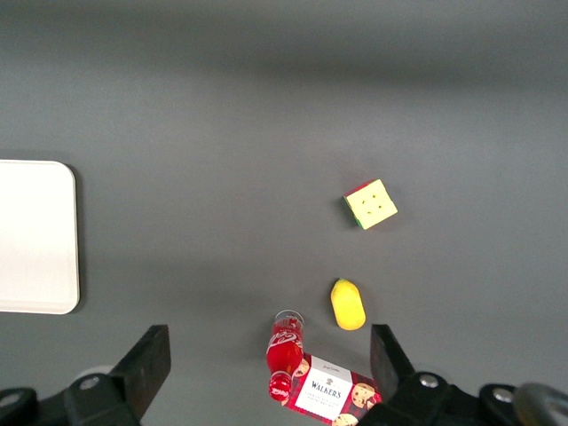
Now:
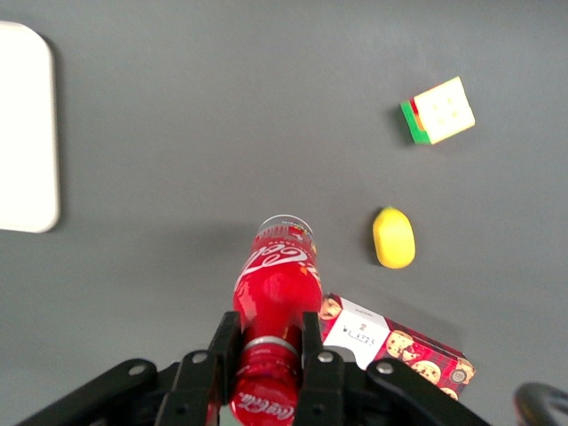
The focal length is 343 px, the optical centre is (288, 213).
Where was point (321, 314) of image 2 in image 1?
[295, 373]
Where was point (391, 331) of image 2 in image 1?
[354, 384]
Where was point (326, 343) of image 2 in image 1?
[300, 396]
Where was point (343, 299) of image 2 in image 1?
[313, 357]
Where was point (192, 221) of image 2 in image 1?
[184, 298]
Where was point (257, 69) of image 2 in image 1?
[228, 178]
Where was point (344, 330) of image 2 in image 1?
[313, 385]
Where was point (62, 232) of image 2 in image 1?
[82, 312]
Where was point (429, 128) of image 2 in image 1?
[361, 218]
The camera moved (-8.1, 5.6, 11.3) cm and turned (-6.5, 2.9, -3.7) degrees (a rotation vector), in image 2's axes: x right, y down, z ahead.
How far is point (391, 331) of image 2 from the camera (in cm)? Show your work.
Match in image 1: (354, 384)
Lens distortion: small
Corrected for the turn = (354, 384) rotated by (6.5, -2.9, 3.7) degrees = (324, 340)
Disparity in x = 324 - 391 = -67 px
Pixels from centre = 324 - 288 = 36 px
Depth = (focal length · move right - pixels from centre · move ahead) / disparity = (343 · (-8.1) - 36 · 11.3) / (-67) = (-2778.3 - 406.8) / (-67) = -3185.1 / (-67) = 47.5 cm
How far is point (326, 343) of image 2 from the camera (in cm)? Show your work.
Match in image 1: (300, 396)
Lens distortion: small
Corrected for the turn = (300, 396) rotated by (6.5, -2.9, 3.7) degrees = (272, 349)
Disparity in x = 272 - 326 = -54 px
Pixels from centre = 272 - 288 = -16 px
Depth = (focal length · move right - pixels from centre · move ahead) / disparity = (343 · (-8.1) - (-16) · 11.3) / (-54) = (-2778.3 - (-180.8)) / (-54) = -2597.5 / (-54) = 48.1 cm
